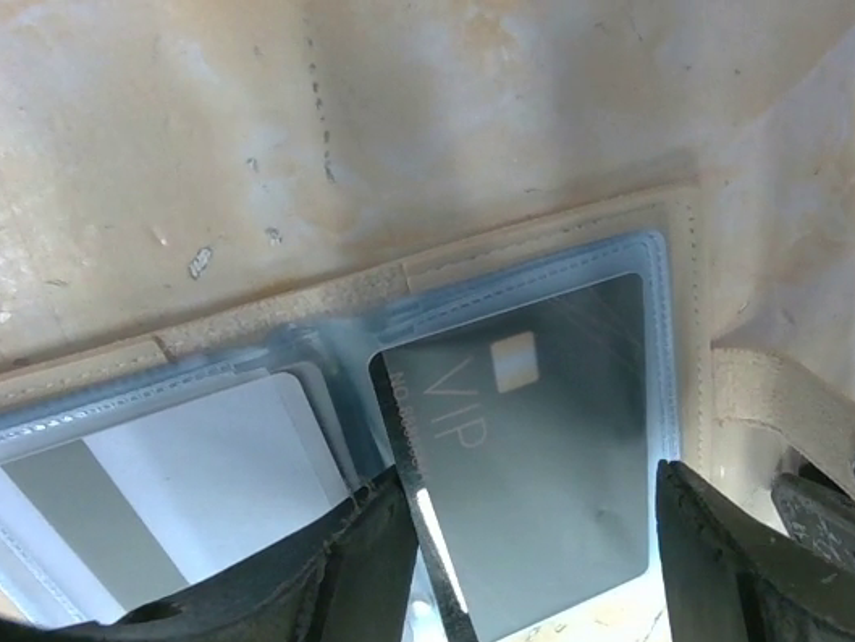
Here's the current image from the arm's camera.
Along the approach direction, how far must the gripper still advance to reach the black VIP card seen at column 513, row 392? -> 0.011 meters
